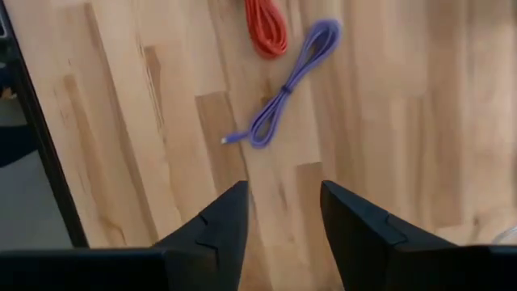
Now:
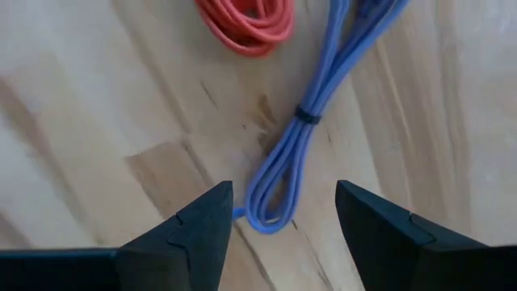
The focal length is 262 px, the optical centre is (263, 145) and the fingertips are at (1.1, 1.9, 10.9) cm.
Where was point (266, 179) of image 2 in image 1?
[261, 118]
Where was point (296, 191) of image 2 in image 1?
[274, 127]
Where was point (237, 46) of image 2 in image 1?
[262, 52]
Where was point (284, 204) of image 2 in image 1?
[266, 134]
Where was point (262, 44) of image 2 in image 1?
[273, 54]
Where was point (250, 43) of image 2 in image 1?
[268, 52]
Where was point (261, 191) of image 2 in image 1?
[256, 125]
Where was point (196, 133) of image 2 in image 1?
[233, 91]
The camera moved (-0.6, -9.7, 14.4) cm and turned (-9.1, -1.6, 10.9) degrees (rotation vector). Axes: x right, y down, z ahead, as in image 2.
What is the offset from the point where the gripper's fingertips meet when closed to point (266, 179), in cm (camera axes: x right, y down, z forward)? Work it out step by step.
Same point in image 1: (261, 118)
Lens distortion: small
With the camera's turn undone = (261, 118) rotated by (9.1, 1.6, -10.9) degrees = (259, 75)
Disparity in y = 75 - 179 = -104 px
Pixels from centre = 75 - 145 = -70 px
Depth = (focal length * move down - pixels from centre * move ahead) / disparity = (262 * (-9.7) - (-70) * 14.4) / (-104) = (-2541.4 - (-1008)) / (-104) = -1533.4 / (-104) = 14.7 cm
Right of the camera = (x - centre x) * depth / focal length = (266 - 263) * 14.7 / 262 = 0.2 cm
Down from the camera = (y - centre y) * depth / focal length = (179 - 145) * 14.7 / 262 = 1.9 cm
Offset = (right, down, depth) - fingertips = (0.2, 1.9, 14.7) - (1.1, 1.9, 10.9) = (-0.9, 0.0, 3.8) cm
Between the fingers? no
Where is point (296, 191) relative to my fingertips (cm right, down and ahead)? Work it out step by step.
Same point in image 1: (274, 127)
Lens distortion: small
With the camera's turn undone = (274, 127) rotated by (9.1, 1.6, -10.9) degrees = (274, 82)
Disparity in y = 82 - 191 = -109 px
Pixels from centre = 82 - 145 = -63 px
Depth = (focal length * move down - pixels from centre * move ahead) / disparity = (262 * (-9.7) - (-63) * 14.4) / (-109) = (-2541.4 - (-907.2)) / (-109) = -1634.2 / (-109) = 15.0 cm
Right of the camera = (x - centre x) * depth / focal length = (296 - 263) * 15.0 / 262 = 1.9 cm
Down from the camera = (y - centre y) * depth / focal length = (191 - 145) * 15.0 / 262 = 2.6 cm
Offset = (right, down, depth) - fingertips = (1.9, 2.6, 15.0) - (1.1, 1.9, 10.9) = (0.8, 0.7, 4.1) cm
Between the fingers? no
